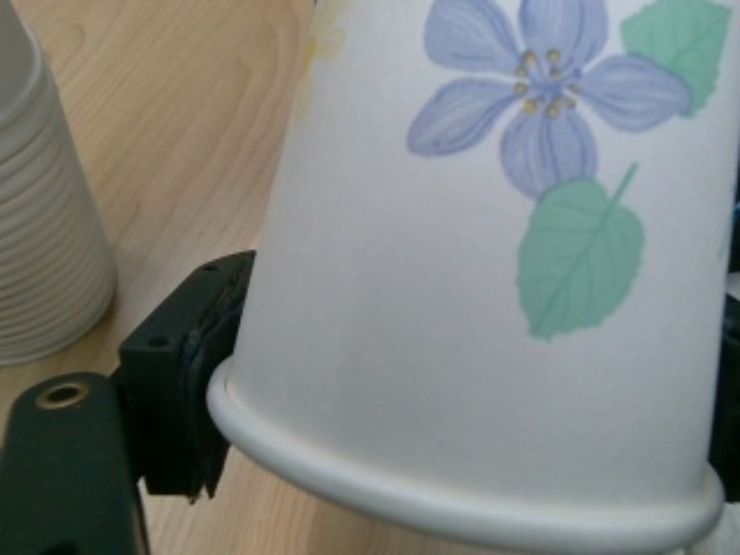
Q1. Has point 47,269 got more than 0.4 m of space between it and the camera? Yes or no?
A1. no

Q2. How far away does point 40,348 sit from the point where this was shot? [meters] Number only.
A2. 0.192

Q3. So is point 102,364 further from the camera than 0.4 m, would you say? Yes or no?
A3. no

